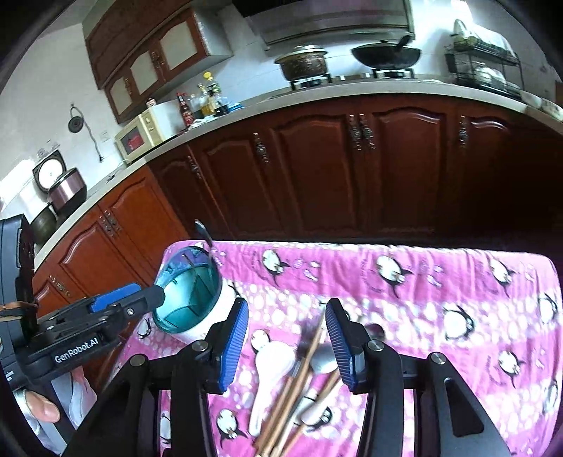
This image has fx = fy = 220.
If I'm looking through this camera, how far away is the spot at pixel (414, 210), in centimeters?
The depth is 83.9 cm.

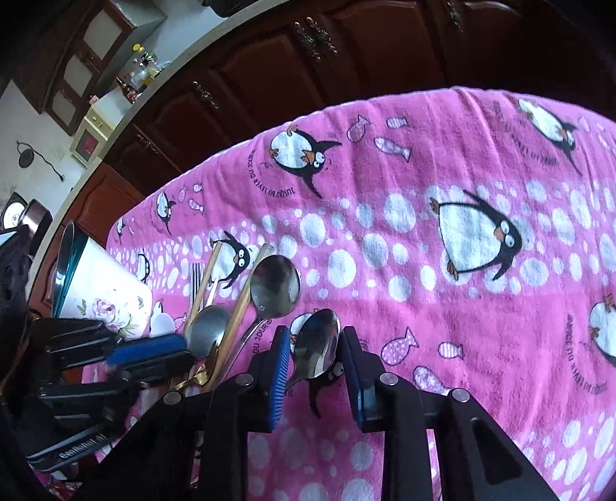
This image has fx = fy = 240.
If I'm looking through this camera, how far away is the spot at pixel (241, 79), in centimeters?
The depth is 62.5 cm.

